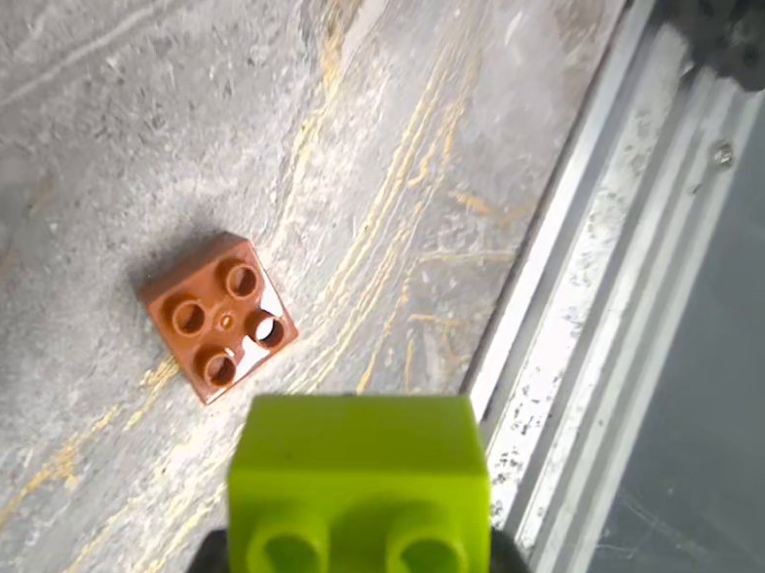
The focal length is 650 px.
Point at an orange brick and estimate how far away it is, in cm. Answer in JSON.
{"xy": [219, 319], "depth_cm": 18.0}
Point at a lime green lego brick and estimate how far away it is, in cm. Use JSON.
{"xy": [358, 488], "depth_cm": 7.4}
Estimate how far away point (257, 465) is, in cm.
7.5
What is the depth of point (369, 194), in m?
0.221
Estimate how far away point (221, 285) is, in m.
0.180
